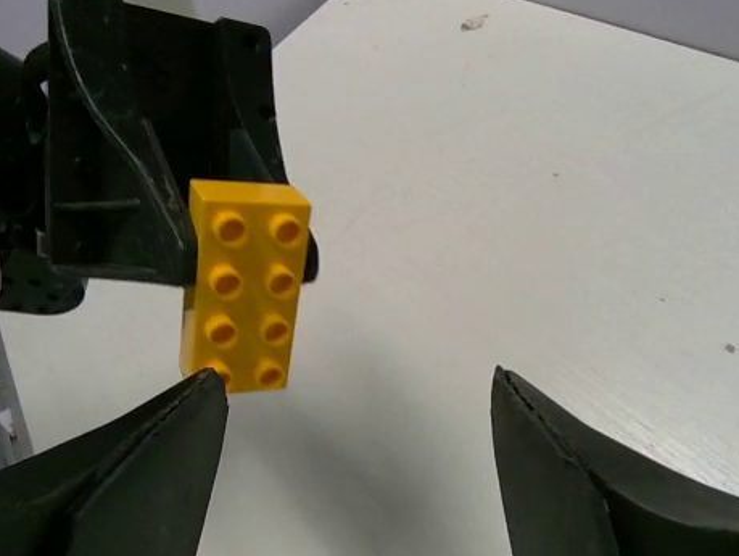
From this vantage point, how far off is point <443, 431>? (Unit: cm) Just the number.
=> 45
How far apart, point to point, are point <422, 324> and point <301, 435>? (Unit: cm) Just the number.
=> 13
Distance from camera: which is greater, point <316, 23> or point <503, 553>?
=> point <316, 23>
